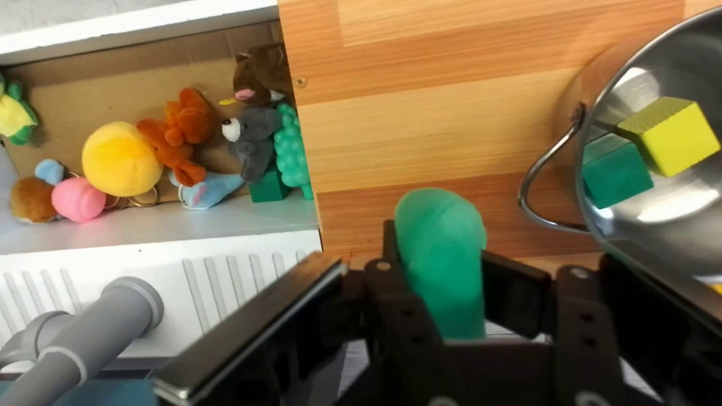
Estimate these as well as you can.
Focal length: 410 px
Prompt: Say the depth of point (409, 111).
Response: 0.265 m

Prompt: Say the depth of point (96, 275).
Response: 0.340 m

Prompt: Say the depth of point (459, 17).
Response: 0.243 m

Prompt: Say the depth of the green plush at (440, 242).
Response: 0.135 m

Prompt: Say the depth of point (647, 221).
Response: 0.266 m

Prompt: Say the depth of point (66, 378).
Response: 0.263 m

